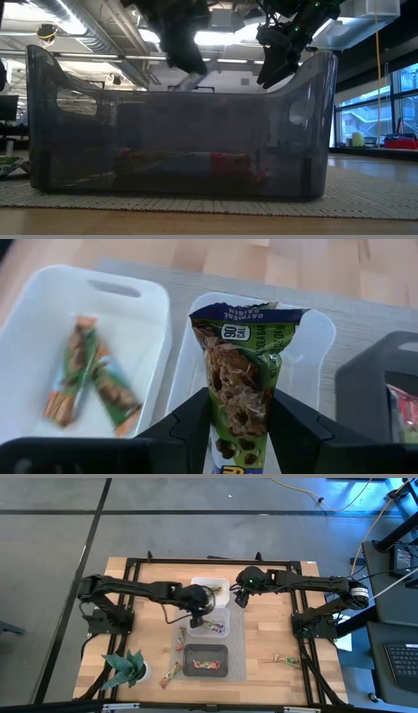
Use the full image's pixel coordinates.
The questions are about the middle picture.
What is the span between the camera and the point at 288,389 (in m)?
0.261

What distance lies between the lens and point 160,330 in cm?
27.5

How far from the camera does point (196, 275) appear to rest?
30.9 cm

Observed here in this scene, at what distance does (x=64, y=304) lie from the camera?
0.803 ft

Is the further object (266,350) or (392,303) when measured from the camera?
(392,303)

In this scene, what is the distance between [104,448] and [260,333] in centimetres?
6.1

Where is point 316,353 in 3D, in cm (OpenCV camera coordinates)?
(11.6, -0.6, 22.9)

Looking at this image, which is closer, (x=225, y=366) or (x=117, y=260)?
(x=225, y=366)

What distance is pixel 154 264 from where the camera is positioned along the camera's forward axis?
1.021 ft

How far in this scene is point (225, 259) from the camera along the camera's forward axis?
12.59 inches

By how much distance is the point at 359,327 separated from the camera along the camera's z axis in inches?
11.48

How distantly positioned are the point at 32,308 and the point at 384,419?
13.51 inches

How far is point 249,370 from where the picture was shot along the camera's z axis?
8.0 cm

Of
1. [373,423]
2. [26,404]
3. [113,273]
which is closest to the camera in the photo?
[373,423]

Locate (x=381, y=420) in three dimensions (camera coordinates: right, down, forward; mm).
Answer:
(149, 54, 182)

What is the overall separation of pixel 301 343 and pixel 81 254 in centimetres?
33.6

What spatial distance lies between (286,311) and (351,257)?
13.78 inches

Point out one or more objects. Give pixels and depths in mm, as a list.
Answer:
- green-and-purple wrapped granola bar (243,380): 81 mm
